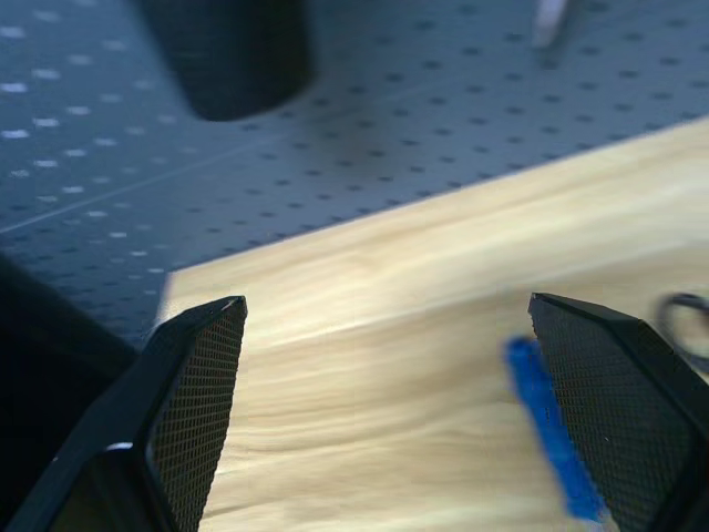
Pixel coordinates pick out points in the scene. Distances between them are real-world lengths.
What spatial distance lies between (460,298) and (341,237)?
0.12 meters

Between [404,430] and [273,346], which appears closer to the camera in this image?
[404,430]

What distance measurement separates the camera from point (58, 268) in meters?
0.40

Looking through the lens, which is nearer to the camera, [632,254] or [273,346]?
[632,254]

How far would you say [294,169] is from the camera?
0.32 m

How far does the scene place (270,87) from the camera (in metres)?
0.17

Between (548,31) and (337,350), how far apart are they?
23.4cm

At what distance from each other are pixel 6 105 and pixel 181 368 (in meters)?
0.30

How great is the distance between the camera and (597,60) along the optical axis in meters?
0.27

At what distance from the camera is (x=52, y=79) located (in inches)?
10.21

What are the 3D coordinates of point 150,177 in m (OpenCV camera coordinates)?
(-0.151, -0.067, 0.320)

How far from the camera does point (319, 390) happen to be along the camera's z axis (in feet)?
0.92

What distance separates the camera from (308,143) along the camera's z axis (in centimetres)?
30.5

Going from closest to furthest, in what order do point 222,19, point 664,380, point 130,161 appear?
point 664,380
point 222,19
point 130,161

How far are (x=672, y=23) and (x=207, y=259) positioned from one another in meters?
0.38

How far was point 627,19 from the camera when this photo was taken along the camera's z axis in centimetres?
24.8

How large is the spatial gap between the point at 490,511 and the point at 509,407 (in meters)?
0.05

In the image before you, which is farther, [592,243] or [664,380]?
[592,243]

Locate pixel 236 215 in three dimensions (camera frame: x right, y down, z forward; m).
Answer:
(-0.096, -0.043, 0.355)

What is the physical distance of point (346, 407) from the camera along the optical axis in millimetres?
268

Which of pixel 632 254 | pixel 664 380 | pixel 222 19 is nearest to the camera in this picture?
pixel 664 380

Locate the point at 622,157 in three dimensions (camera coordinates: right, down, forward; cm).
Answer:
(18.9, -7.8, 30.5)

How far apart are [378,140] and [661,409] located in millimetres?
268
